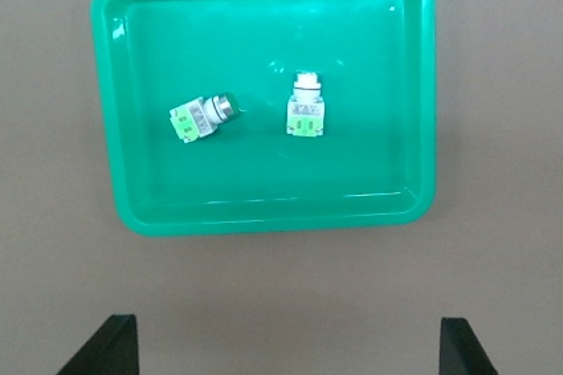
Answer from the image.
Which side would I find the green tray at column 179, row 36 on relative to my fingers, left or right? Left
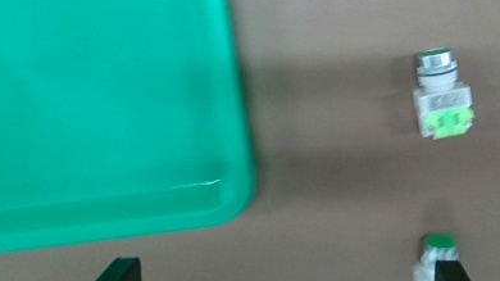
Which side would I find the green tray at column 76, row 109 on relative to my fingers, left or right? Left
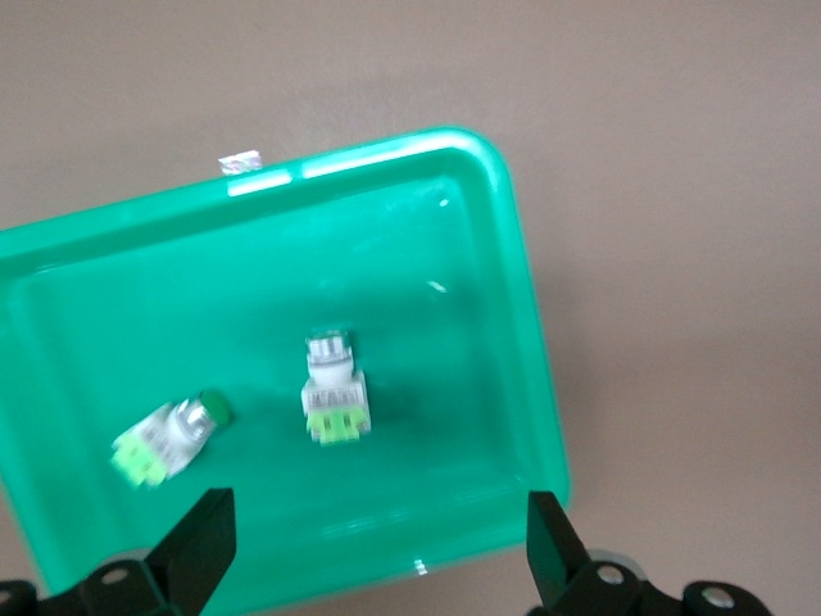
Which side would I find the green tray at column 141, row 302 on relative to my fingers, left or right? Left
